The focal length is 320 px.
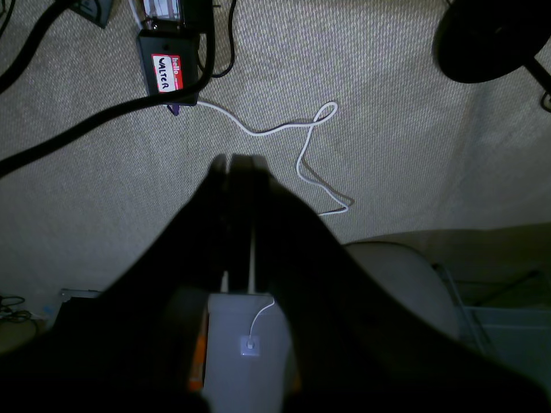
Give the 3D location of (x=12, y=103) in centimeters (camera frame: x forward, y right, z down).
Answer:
(53.9, -49.0, -19.3)

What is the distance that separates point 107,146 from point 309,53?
441mm

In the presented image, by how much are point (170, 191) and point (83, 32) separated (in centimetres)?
37.2

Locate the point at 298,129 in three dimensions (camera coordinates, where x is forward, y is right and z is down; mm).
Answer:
(643, 45, -156)

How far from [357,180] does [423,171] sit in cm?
14.9

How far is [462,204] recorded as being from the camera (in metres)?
0.870

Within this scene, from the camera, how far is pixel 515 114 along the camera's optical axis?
65.8 centimetres

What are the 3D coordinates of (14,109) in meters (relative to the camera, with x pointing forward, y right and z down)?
(0.547, -0.493, -0.183)

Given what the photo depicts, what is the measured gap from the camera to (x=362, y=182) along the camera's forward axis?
771 millimetres

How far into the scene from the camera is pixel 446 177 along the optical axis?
78.1 cm

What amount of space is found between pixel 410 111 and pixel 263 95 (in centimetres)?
28.7

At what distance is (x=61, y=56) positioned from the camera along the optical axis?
48.5cm

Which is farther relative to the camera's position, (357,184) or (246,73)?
(357,184)

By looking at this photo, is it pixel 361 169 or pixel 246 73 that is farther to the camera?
pixel 361 169

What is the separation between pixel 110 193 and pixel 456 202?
880 mm

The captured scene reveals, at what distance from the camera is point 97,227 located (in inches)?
32.92

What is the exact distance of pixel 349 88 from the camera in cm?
58.0

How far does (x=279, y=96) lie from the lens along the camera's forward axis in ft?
1.899

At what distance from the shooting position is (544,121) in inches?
26.68

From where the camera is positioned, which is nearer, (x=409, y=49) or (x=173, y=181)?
(x=409, y=49)

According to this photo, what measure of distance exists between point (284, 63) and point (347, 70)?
10.9cm
